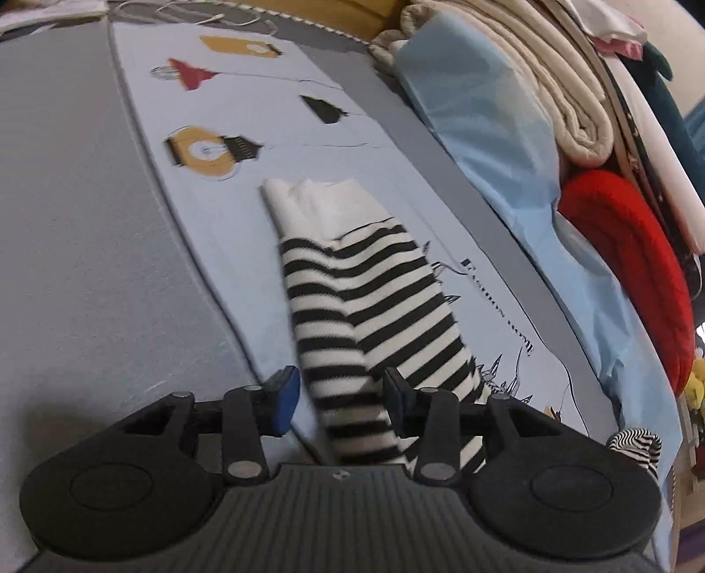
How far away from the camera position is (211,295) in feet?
0.531

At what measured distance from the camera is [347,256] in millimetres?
216

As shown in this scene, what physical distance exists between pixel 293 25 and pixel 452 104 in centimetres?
35.7

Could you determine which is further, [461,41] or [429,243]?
[461,41]

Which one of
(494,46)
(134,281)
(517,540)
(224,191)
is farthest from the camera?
(494,46)

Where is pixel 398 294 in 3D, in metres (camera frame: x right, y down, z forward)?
(0.035, -0.001, 0.206)

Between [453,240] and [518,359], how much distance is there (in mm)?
144

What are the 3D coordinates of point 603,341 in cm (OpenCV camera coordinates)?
(46.5, 8.2, 44.5)

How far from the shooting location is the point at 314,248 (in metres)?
0.203

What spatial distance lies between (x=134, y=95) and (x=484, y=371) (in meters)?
0.377

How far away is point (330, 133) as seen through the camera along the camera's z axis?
1.029ft

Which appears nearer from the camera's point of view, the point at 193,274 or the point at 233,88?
the point at 193,274

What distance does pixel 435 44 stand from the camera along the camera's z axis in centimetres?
44.4

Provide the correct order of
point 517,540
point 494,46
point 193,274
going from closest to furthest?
point 517,540 → point 193,274 → point 494,46

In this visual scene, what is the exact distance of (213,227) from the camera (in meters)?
0.182

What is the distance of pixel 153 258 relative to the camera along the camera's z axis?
153 millimetres

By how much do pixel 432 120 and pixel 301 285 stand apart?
1.599 feet

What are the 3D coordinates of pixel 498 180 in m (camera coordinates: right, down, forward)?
(0.265, -0.198, 0.492)

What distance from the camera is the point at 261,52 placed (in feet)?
1.139

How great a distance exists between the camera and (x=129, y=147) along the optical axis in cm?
17.3

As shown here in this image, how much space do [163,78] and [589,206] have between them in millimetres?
664

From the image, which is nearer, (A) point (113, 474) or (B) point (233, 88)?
(A) point (113, 474)

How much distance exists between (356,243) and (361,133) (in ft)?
0.671
